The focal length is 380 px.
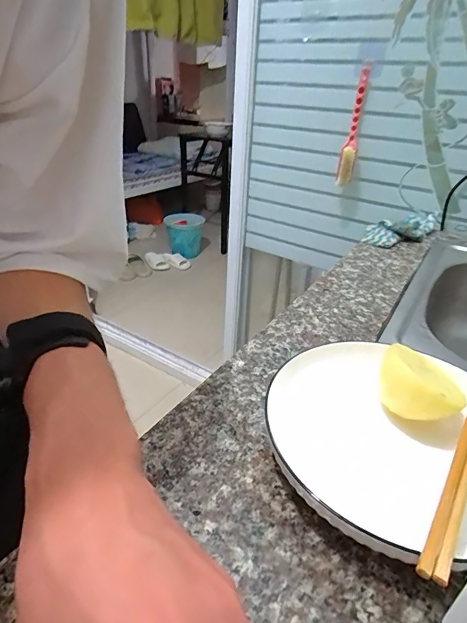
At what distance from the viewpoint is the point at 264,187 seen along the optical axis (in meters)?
0.96

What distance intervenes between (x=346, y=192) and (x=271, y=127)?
9.32 inches

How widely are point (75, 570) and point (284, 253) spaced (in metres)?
0.94

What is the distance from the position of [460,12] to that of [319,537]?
30.77 inches

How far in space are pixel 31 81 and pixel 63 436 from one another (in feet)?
0.64

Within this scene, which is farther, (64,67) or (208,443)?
(208,443)

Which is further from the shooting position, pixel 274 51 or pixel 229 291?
pixel 229 291

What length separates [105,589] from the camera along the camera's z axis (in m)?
0.12

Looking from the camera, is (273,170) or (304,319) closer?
(304,319)

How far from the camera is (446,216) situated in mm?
769

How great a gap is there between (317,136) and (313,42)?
8.88 inches

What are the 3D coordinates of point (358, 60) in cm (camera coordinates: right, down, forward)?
(24.4, -49.0, 73.6)

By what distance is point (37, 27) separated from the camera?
0.20 meters

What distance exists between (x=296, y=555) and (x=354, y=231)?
770 millimetres

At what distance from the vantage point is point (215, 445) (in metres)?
0.28

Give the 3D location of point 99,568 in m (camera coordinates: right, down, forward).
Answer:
(-0.047, 0.089, 0.131)

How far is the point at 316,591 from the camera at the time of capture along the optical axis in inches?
7.87

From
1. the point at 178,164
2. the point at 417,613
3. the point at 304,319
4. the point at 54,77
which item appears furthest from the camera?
the point at 178,164

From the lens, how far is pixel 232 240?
3.518ft

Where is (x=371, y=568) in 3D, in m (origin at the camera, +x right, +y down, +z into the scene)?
(0.078, 0.144, 0.212)

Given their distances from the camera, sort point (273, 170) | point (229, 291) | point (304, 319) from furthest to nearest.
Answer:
point (229, 291) > point (273, 170) > point (304, 319)

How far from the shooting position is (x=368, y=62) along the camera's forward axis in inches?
27.86

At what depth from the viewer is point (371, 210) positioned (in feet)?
2.73
